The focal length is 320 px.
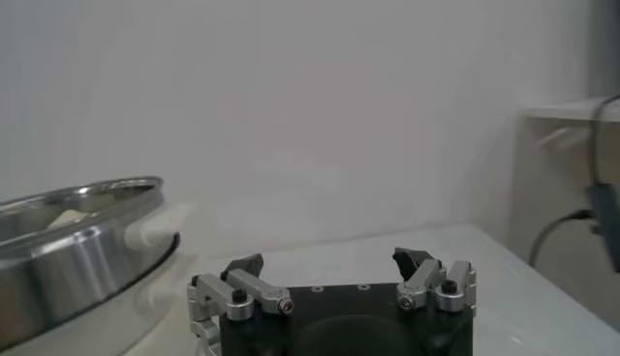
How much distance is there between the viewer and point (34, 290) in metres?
0.241

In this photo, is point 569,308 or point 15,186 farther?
point 15,186

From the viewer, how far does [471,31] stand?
1.869ft

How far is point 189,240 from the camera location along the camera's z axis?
683mm

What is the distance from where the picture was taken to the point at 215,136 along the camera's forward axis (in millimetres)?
626

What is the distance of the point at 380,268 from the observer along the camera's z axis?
1.780 feet

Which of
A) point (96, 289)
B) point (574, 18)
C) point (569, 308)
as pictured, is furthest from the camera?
point (574, 18)

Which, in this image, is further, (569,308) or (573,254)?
(573,254)

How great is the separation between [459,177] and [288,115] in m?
0.364

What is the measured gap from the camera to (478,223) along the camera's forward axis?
668 millimetres

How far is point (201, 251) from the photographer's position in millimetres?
688

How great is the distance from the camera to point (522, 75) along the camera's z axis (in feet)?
1.931

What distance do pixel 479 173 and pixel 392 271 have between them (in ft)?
0.928

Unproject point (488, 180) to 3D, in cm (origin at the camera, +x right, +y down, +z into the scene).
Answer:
(35.6, -0.7, 64.2)

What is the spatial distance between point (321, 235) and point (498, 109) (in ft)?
1.398

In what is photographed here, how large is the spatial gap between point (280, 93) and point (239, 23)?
141 millimetres

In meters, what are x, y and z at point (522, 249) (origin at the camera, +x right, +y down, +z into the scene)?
(0.450, 0.140, 0.678)

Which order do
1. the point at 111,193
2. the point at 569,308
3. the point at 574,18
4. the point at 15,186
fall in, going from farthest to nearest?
the point at 15,186 > the point at 574,18 > the point at 111,193 > the point at 569,308

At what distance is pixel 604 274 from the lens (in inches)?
23.21

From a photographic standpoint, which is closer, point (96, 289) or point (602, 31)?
point (96, 289)

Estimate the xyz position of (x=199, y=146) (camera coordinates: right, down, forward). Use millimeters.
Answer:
(-225, -74, 631)

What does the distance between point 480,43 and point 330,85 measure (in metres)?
0.281

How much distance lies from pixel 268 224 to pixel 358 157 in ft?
0.766
